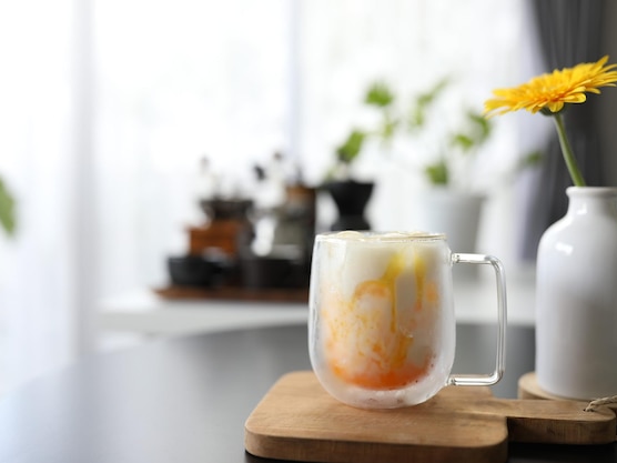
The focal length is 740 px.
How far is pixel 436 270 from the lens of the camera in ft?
2.04

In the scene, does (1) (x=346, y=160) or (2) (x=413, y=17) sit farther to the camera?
(2) (x=413, y=17)

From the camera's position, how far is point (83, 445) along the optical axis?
23.5 inches

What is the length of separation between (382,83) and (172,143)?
92 centimetres

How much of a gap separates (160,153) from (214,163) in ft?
0.71

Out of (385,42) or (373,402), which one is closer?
(373,402)

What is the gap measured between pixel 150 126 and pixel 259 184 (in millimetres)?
652

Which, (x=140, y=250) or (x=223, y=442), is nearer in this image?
(x=223, y=442)

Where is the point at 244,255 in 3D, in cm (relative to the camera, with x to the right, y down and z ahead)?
(-18, 7, 207)

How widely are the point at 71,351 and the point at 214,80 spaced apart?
3.96 ft

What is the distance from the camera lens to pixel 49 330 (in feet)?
9.23

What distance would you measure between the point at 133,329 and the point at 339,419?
1375mm

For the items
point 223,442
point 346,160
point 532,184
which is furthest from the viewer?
point 532,184

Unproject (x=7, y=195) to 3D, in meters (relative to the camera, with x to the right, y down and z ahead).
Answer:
(-0.75, -0.09, 1.83)

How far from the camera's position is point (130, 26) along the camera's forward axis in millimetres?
2840

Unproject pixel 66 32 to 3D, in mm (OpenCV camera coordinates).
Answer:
(-884, -725, 2699)

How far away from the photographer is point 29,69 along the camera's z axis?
2.64 meters

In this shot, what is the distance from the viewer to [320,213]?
9.90 feet

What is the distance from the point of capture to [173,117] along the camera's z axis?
2.93 meters

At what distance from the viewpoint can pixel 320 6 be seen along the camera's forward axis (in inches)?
118

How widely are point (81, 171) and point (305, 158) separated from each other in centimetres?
88

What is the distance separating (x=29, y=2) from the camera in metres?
2.61

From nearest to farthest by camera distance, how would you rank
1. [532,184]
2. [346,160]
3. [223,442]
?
[223,442] → [346,160] → [532,184]
